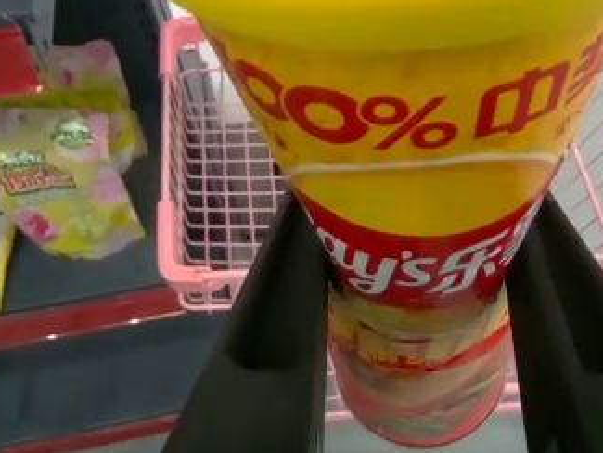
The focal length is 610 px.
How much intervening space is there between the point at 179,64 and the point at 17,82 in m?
0.290

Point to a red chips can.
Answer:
(420, 155)

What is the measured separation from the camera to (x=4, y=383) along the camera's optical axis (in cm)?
110.6

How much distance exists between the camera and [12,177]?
66.0 cm

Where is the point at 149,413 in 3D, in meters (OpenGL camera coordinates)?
(-0.258, -0.320, -1.076)

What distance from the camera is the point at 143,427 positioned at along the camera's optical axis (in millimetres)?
1074

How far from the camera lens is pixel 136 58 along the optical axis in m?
0.757

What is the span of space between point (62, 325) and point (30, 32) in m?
0.462

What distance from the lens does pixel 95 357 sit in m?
1.120

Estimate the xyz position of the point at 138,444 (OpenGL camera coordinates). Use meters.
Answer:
(-0.294, -0.397, -1.144)

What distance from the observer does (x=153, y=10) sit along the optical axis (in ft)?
2.439

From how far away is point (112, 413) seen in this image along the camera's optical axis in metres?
1.080

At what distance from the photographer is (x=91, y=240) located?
28.96 inches

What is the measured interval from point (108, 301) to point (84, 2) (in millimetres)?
347
